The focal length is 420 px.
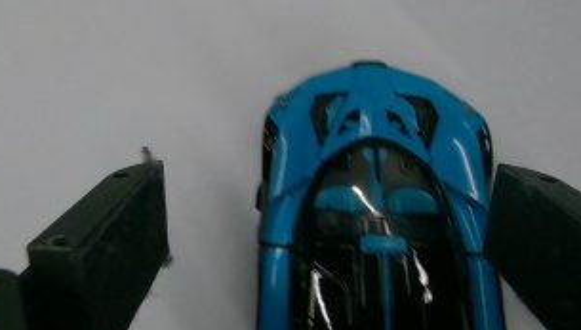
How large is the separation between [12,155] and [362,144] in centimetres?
12.7

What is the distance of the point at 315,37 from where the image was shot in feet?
0.525

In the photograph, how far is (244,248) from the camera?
0.138m

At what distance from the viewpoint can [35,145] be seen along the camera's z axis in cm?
15.1

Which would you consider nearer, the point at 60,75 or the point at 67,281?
the point at 67,281

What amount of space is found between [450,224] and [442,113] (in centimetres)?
3.8

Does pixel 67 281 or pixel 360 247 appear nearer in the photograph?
pixel 67 281

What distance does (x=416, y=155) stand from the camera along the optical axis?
0.388 feet

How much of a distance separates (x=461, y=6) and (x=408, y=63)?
3.4 centimetres

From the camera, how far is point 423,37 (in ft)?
0.520

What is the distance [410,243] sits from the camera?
110mm

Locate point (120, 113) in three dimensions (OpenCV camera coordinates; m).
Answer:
(-0.064, -0.019, 0.154)

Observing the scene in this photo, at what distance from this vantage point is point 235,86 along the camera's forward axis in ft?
0.509

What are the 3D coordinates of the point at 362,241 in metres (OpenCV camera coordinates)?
(0.019, 0.020, 0.110)

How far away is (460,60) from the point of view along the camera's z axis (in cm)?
15.5

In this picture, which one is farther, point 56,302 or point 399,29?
point 399,29

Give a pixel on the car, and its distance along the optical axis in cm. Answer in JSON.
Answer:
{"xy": [378, 239], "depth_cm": 11.0}

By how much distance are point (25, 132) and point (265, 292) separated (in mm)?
111
